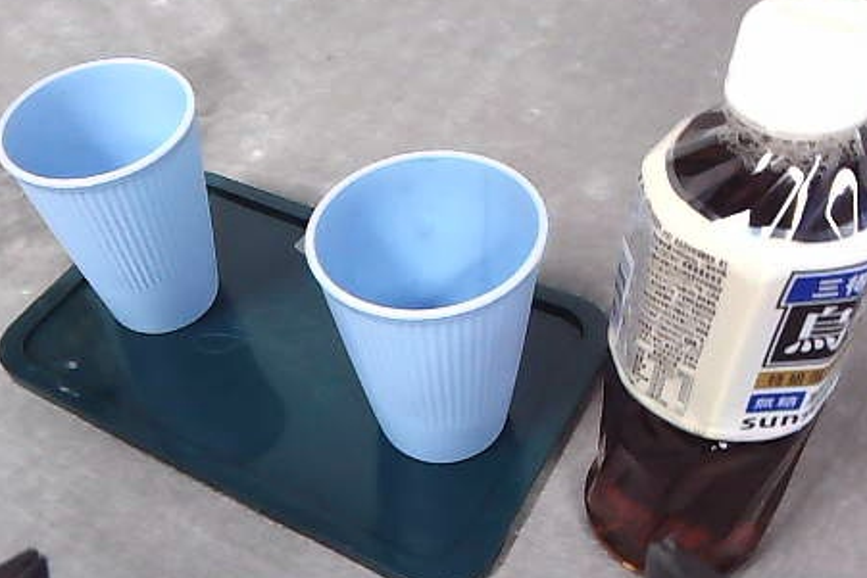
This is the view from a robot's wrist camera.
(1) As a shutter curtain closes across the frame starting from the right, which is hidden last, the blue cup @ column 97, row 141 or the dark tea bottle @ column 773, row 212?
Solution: The blue cup
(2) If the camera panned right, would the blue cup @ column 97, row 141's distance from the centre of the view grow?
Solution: Yes
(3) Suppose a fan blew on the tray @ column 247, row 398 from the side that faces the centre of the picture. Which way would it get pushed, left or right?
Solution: Left
